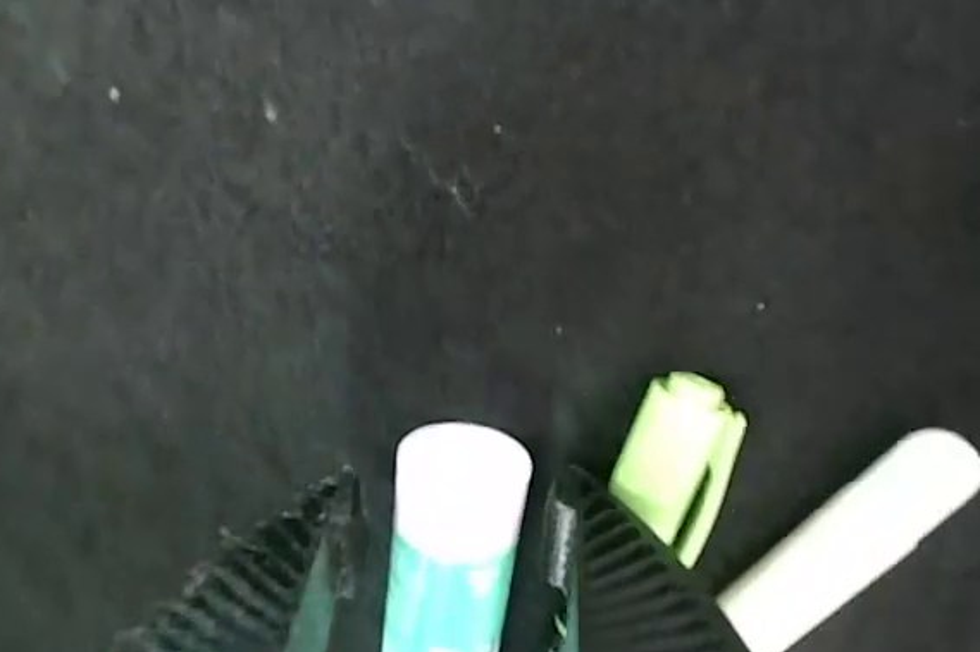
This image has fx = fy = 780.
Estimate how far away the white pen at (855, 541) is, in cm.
12.6
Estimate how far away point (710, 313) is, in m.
0.11
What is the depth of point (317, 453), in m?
0.13
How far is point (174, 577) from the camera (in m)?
0.14
